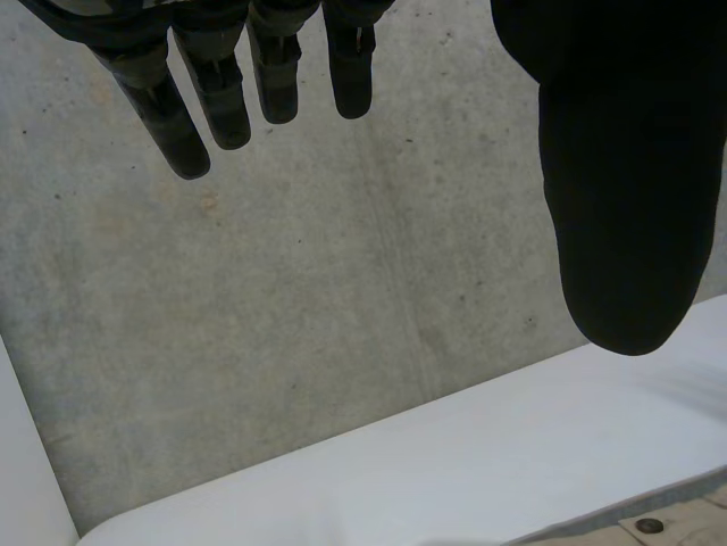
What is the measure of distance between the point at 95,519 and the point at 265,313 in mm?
393

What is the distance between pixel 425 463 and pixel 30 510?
1.667 ft

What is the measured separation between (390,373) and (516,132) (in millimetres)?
460

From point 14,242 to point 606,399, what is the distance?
33.10 inches

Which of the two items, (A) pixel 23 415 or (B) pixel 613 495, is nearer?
(B) pixel 613 495

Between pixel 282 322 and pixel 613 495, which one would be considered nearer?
pixel 613 495

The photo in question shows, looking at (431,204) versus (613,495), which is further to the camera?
(431,204)

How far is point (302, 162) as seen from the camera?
27.02 inches

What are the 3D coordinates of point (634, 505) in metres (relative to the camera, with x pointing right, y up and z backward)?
(0.245, -0.208, -0.402)

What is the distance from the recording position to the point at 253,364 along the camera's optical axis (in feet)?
2.274

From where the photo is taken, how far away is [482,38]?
733mm

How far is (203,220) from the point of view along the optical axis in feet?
2.173

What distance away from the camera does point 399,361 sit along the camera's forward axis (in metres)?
0.742

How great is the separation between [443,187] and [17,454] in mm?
713

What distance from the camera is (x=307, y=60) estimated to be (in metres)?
0.678

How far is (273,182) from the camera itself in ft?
2.229

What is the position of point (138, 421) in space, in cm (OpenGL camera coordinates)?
(-34.0, -21.7, -66.4)

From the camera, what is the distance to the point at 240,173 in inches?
26.32

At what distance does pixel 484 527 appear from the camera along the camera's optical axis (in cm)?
43.4

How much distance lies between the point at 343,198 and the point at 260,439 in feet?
1.322

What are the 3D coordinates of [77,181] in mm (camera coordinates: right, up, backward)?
(-405, 134, -624)
